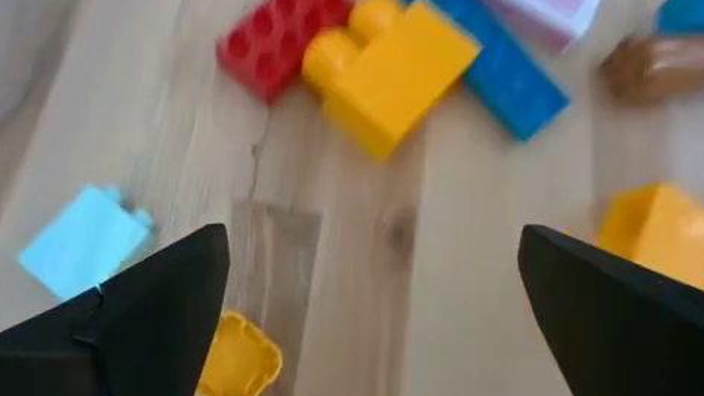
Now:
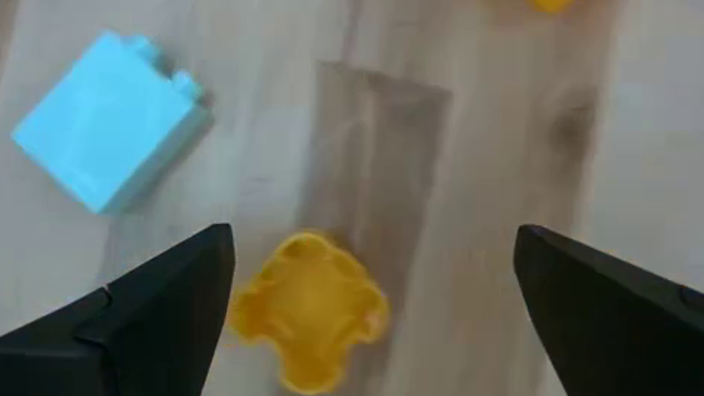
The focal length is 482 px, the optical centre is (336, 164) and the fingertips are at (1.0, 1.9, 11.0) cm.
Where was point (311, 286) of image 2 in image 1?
[232, 350]
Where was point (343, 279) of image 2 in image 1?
[254, 345]
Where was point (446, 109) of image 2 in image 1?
[319, 226]
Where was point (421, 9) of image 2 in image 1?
[300, 162]
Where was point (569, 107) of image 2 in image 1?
[399, 221]
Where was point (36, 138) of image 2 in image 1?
[37, 259]
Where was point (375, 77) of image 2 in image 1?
[271, 208]
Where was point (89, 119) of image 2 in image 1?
[76, 244]
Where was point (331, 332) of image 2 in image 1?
[245, 385]
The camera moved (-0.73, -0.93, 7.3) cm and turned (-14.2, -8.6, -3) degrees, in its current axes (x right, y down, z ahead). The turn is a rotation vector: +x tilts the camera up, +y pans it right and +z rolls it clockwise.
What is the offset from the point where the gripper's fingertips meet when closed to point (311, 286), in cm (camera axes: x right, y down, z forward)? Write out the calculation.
Same point in image 1: (232, 350)
Lens distortion: small
With the camera's turn undone = (232, 350) rotated by (14.2, 8.6, 3) degrees = (304, 216)
Parallax in y = 216 − 286 = -70 px
Pixels from centre = 216 − 164 = 52 px
Depth = (focal length × move down − pixels from centre × move ahead) / parallax = (482 × (-0.93) − 52 × 7.3) / (-70) = (-448.26 − 379.6) / (-70) = -827.86 / (-70) = 11.8 cm
Right of the camera = (x − centre x) × depth / focal length = (311 − 336) × 11.8 / 482 = -0.6 cm
Down from the camera = (y − centre y) × depth / focal length = (286 − 164) × 11.8 / 482 = 3.0 cm
Offset = (right, down, depth) − fingertips = (-0.6, 3.0, 11.8) − (1.0, 1.9, 11.0) = (-1.6, 1.1, 0.8) cm
Between the fingers? maybe
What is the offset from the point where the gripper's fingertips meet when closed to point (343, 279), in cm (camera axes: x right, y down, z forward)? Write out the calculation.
Same point in image 1: (254, 345)
Lens distortion: small
With the camera's turn undone = (254, 345) rotated by (14.2, 8.6, 3) degrees = (324, 214)
Parallax in y = 214 − 279 = -65 px
Pixels from centre = 214 − 164 = 50 px
Depth = (focal length × move down − pixels from centre × move ahead) / parallax = (482 × (-0.93) − 50 × 7.3) / (-65) = (-448.26 − 365) / (-65) = -813.26 / (-65) = 12.5 cm
Right of the camera = (x − centre x) × depth / focal length = (343 − 336) × 12.5 / 482 = 0.2 cm
Down from the camera = (y − centre y) × depth / focal length = (279 − 164) × 12.5 / 482 = 3.0 cm
Offset = (right, down, depth) − fingertips = (0.2, 3.0, 12.5) − (1.0, 1.9, 11.0) = (-0.8, 1.1, 1.5) cm
Between the fingers? maybe
